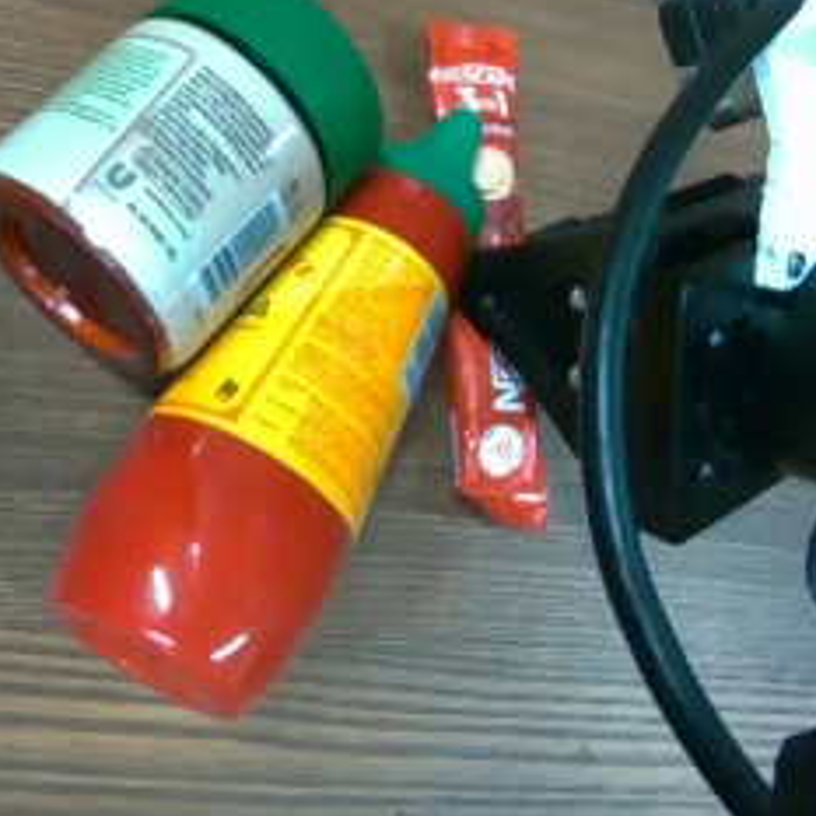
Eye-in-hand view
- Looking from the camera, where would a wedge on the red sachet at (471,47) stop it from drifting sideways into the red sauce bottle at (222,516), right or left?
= left
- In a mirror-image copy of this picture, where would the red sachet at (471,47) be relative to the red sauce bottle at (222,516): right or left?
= left
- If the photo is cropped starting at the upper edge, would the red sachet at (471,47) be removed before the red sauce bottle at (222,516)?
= yes
